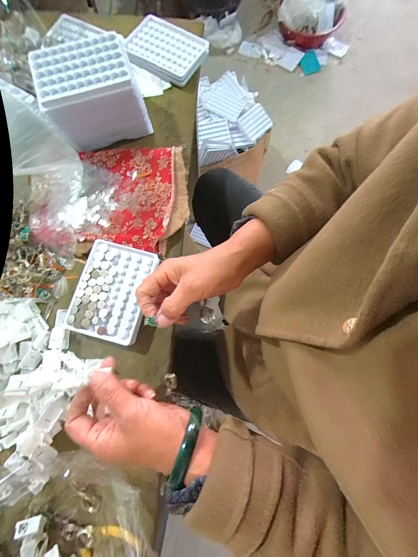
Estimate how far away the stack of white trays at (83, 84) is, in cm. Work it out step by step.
Edges: (74, 41), (104, 148)
Real size ≈ 16.6 cm
Size in pixels = sqrt((104 - 74)^2 + (148 - 41)^2) = 111 px
Focal length ≈ 240 px
Distance from the camera = focal length * real size / size in pixels = 240 * 16.6 / 111 = 35.9 cm
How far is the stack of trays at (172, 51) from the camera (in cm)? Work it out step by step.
Edges: (131, 32), (199, 67)
Real size ≈ 13.7 cm
Size in pixels = sqrt((199 - 131)^2 + (67 - 32)^2) = 76 px
Distance from the camera = focal length * real size / size in pixels = 240 * 13.7 / 76 = 43.3 cm
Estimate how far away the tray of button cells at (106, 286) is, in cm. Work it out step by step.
Edges: (125, 246), (96, 339)
Real size ≈ 13.6 cm
Size in pixels = sqrt((125 - 96)^2 + (339 - 246)^2) = 97 px
Distance from the camera = focal length * real size / size in pixels = 240 * 13.6 / 97 = 33.6 cm
